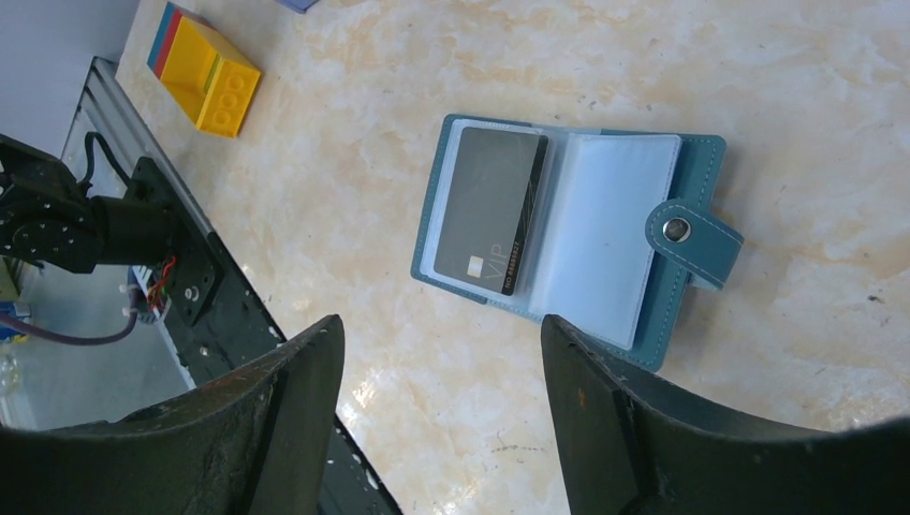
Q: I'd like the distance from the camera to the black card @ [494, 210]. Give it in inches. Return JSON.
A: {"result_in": 10.0}
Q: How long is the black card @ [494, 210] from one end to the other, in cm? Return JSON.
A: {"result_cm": 8.5}
